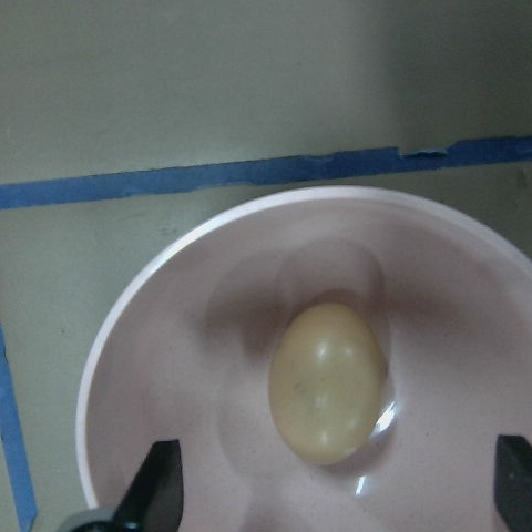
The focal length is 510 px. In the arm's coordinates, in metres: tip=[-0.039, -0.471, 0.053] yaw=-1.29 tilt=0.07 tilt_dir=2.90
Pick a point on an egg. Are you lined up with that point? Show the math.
Egg: pixel (329, 366)
Where the gripper would land: (332, 425)
Error right in the image ≈ 0.000 m
Error up in the image ≈ 0.020 m
Image right, in the arm's axes = (cos(yaw), sin(yaw)) = (cos(-1.29), sin(-1.29)) = (0.277, -0.961)
Image up, in the arm's axes = (-sin(yaw), cos(yaw)) = (0.961, 0.277)
Move = error right * image right + error up * image up = 0.000 * (0.277, -0.961) + 0.020 * (0.961, 0.277) = (0.019, 0.006) m
New position = tip + move = (-0.039, -0.471) + (0.019, 0.006) = (-0.020, -0.465) m
Length of the move = sqrt(0.019^2 + 0.006^2) = 0.01992 m
Lined up (within 0.02 m)? 0.01992 < 0.02, so yes
